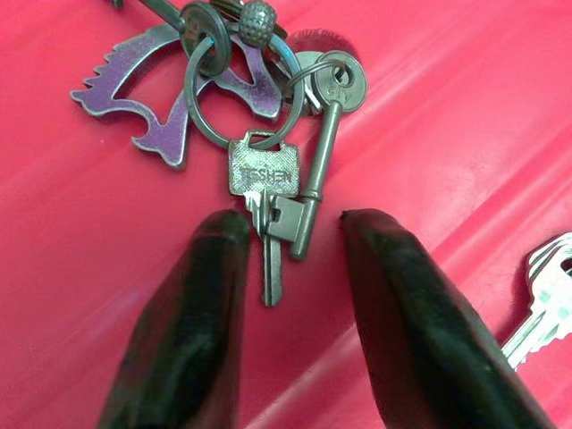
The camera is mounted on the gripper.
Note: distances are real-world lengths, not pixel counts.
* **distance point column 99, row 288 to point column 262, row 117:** 6.7 cm.
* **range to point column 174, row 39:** 10.9 cm.
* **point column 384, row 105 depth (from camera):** 11.6 cm.
